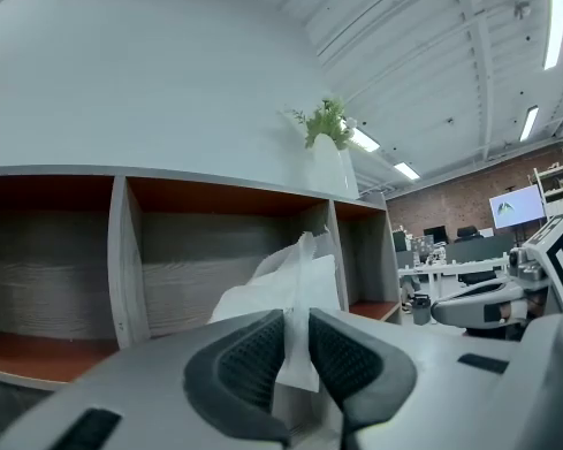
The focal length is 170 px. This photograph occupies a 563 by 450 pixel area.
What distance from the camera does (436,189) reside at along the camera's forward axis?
355.5cm

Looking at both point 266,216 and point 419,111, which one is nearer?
point 266,216

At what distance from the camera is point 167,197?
0.212 m

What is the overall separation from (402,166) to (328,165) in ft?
11.849

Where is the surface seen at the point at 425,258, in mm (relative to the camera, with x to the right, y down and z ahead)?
(1976, 462, 1926)

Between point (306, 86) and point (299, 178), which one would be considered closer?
point (299, 178)

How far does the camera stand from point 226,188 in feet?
0.694

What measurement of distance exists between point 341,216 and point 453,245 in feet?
6.954

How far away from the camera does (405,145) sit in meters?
2.652

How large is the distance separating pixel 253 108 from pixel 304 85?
14.08 inches

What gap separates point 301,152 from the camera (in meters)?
0.489

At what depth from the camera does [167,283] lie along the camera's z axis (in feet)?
0.820

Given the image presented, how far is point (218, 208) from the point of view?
0.290 metres

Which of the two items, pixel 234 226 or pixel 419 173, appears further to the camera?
pixel 419 173

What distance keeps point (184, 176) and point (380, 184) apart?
4889mm

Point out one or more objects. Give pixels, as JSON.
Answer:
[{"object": "pack", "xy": [291, 277]}]

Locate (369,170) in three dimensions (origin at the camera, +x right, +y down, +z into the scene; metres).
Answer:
(1.987, -1.252, 3.592)

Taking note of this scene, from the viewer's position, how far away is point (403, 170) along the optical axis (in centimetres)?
311.8
